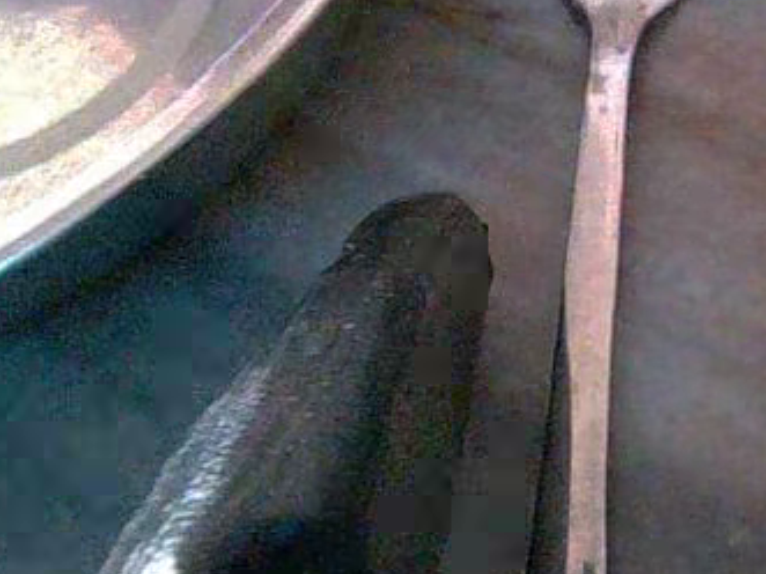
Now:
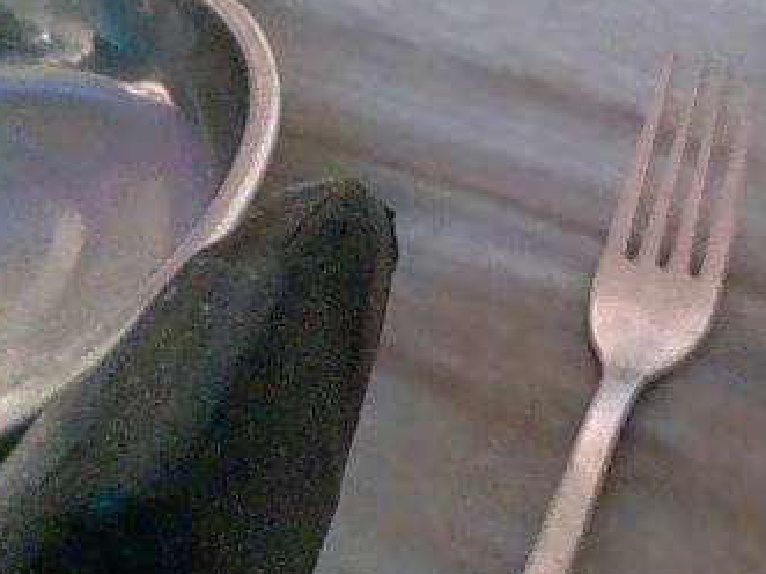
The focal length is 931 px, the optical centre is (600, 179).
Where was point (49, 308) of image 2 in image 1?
[195, 40]
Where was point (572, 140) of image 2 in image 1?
out of view
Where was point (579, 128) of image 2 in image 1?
out of view
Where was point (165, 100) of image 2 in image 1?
out of view
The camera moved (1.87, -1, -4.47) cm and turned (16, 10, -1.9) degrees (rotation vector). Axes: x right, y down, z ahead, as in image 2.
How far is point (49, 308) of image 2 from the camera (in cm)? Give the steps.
Match in image 1: (195, 40)
Lens distortion: small
With the camera's turn undone = (195, 40) rotated by (-16, -10, 1.9) degrees = (-13, 284)
Disparity in x = -13 - 49 = -62 px
Pixels from centre = -13 - 600 = -613 px
Depth = (focal length × move right - pixels from centre × move ahead) / disparity = (931 × 1.87 - (-613) × (-4.47)) / (-62) = (1740.97 - 2740.11) / (-62) = -999.14 / (-62) = 16.1 cm
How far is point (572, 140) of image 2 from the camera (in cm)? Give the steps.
Match in image 1: out of view, so can't triangulate
Estimated depth ≈ 21.3 cm
